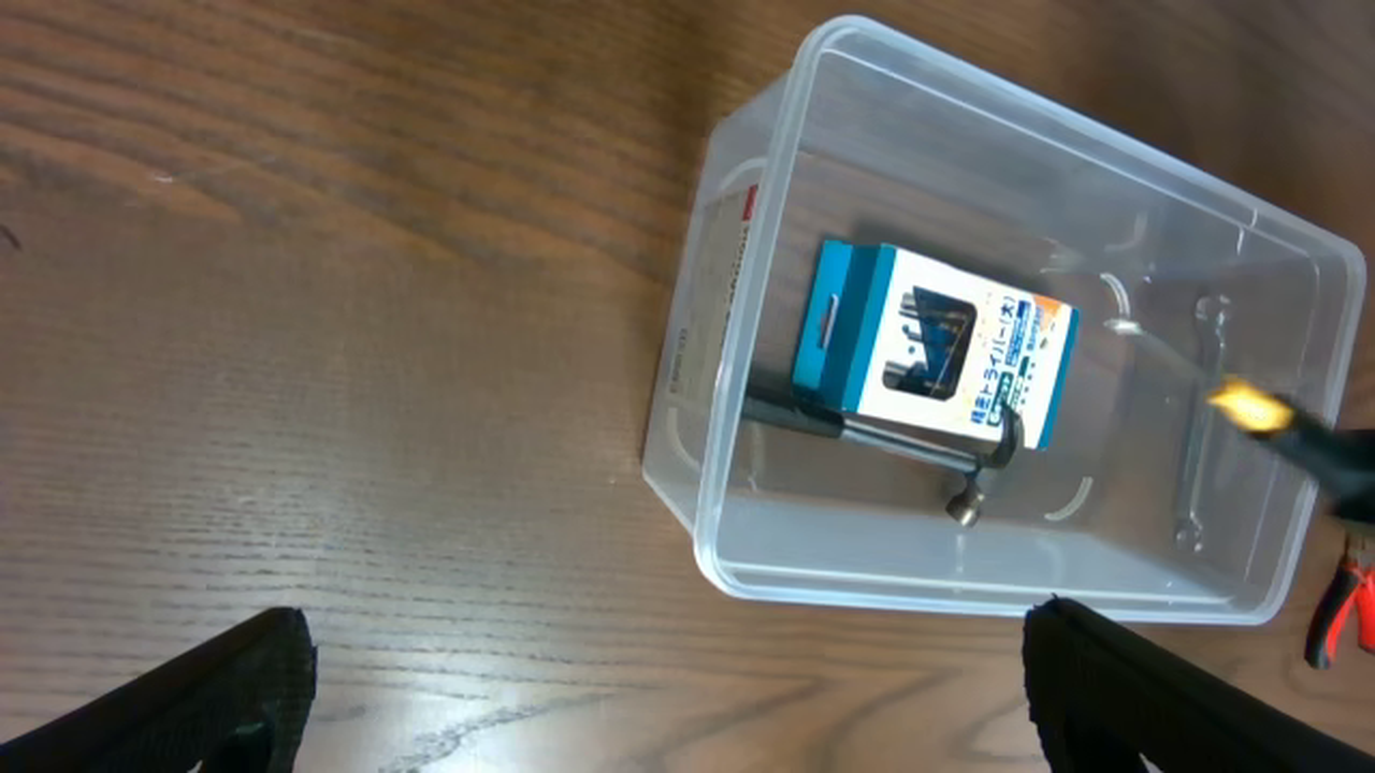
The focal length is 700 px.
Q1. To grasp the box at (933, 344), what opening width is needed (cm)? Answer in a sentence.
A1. I'd say 7.4 centimeters.

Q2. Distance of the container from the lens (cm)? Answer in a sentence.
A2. That's 31.4 centimeters.

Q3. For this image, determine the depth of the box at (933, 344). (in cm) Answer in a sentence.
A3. Its depth is about 32.1 centimeters.

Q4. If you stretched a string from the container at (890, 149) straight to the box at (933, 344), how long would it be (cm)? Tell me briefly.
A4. About 9.1 centimeters, straight-line.

